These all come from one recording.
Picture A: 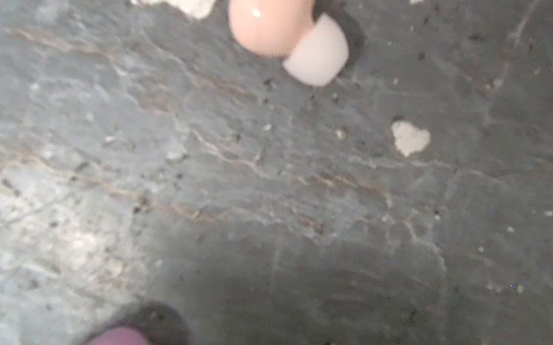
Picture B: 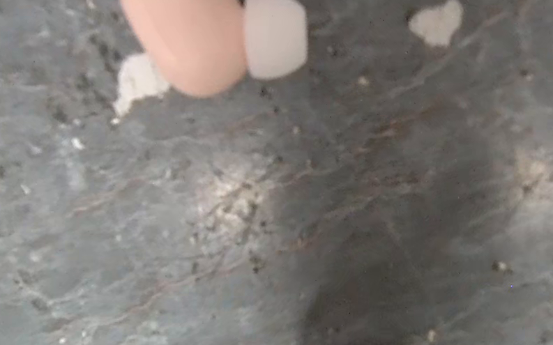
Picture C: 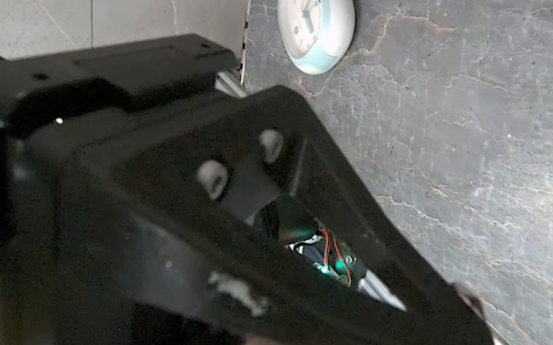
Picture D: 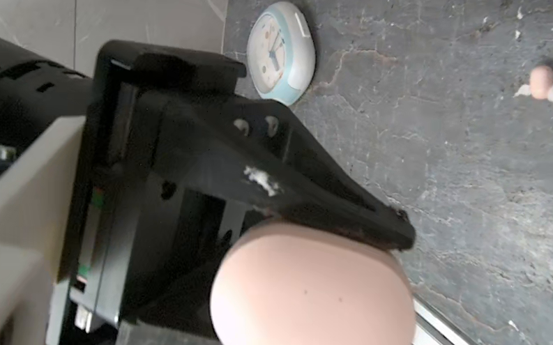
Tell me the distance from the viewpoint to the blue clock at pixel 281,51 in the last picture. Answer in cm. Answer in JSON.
{"estimate_cm": 51.6}
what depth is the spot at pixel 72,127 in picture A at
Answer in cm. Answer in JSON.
{"estimate_cm": 9.7}
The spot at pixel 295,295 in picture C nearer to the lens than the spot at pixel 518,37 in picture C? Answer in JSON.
{"estimate": true}
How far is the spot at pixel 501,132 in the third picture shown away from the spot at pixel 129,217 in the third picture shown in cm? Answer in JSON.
{"estimate_cm": 30.3}
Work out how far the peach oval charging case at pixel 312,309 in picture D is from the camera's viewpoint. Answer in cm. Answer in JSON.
{"estimate_cm": 12.9}
